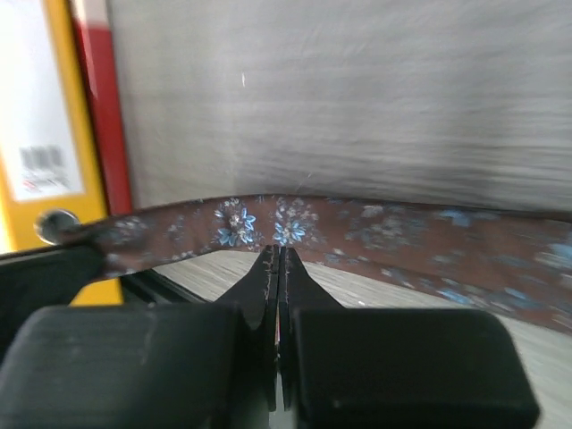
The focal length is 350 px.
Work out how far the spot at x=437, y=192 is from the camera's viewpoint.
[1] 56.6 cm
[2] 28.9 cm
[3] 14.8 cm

3

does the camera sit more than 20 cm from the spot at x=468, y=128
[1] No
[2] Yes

1

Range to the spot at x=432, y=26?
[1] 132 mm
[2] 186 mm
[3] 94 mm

1

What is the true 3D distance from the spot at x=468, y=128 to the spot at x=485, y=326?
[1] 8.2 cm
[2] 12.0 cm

2

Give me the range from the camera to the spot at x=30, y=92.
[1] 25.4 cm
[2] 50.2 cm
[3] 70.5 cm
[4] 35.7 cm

1

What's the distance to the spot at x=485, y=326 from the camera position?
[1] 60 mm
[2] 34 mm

2

